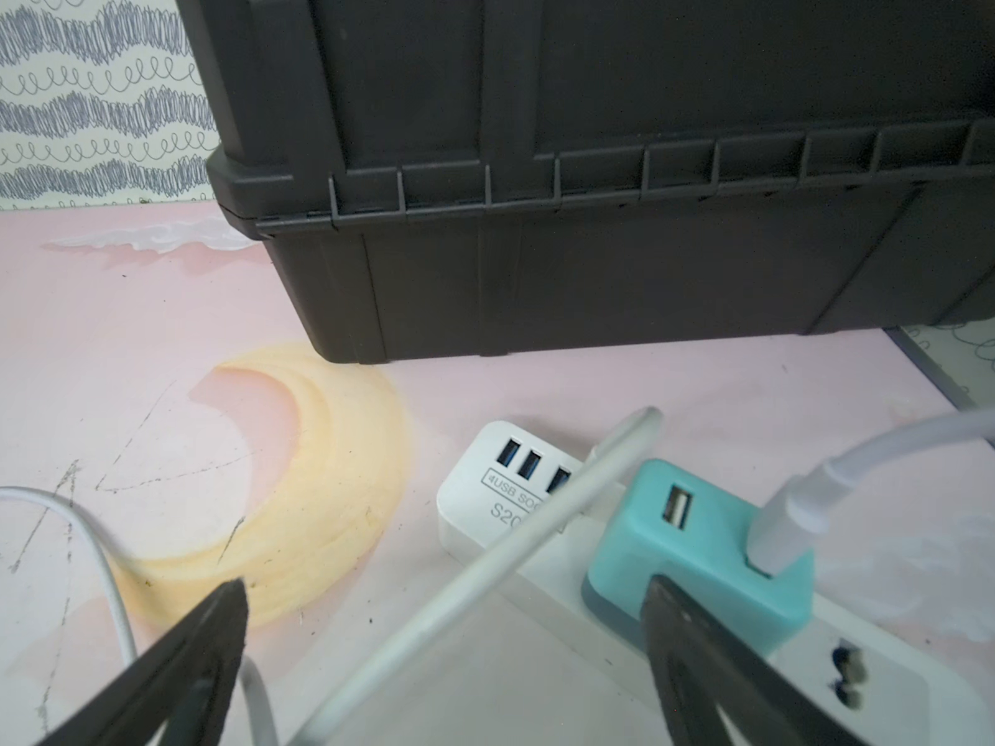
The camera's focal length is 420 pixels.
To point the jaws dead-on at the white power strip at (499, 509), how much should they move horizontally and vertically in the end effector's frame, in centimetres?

2.1 centimetres to the right; 2.7 centimetres down

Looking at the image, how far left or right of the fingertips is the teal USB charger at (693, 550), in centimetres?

5.8 centimetres to the right

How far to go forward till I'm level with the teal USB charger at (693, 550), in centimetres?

About 0.6 centimetres

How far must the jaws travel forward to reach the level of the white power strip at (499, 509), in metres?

About 0.054 metres

